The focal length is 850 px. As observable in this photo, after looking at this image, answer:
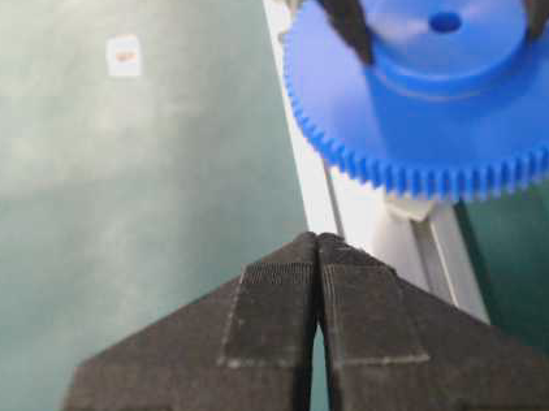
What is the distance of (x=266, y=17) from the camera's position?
0.453 metres

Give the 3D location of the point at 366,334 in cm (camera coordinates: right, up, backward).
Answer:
(1.1, -1.6, -10.3)

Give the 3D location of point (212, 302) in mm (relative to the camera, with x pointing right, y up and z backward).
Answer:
(-8, -13, -116)

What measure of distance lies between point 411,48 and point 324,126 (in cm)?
3.4

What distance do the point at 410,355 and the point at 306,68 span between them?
18.4 centimetres

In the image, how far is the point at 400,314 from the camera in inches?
4.29

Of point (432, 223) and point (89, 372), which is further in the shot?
point (432, 223)

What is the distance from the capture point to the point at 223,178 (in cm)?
39.3

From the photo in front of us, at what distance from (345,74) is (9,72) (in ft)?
0.832

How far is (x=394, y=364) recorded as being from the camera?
0.094 meters

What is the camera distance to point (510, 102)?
0.782 feet

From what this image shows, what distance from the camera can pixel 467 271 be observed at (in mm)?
327

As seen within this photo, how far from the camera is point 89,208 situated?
1.294 feet

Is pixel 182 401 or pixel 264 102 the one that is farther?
pixel 264 102

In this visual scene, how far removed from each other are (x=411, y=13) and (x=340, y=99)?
0.034 m

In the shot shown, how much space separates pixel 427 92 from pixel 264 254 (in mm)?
140

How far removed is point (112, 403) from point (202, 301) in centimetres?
3.3

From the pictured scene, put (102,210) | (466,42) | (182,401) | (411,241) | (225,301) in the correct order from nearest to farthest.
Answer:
(182,401) → (225,301) → (466,42) → (411,241) → (102,210)

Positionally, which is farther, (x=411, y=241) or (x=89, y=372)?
(x=411, y=241)

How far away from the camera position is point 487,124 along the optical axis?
0.236 meters

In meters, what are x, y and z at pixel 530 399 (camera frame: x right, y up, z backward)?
(0.026, -0.020, -0.084)

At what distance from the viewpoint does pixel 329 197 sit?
35.5 cm

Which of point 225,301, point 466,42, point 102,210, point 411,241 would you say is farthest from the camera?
point 102,210
